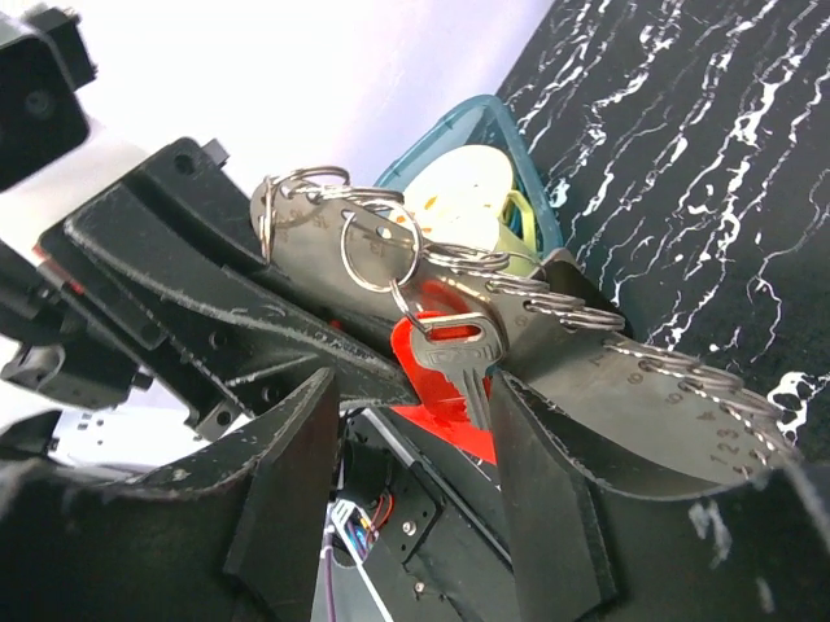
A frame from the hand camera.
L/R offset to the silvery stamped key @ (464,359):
Right by 1.4 cm.
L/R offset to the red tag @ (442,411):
Right by 0.9 cm.
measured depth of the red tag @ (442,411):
16.4 cm.
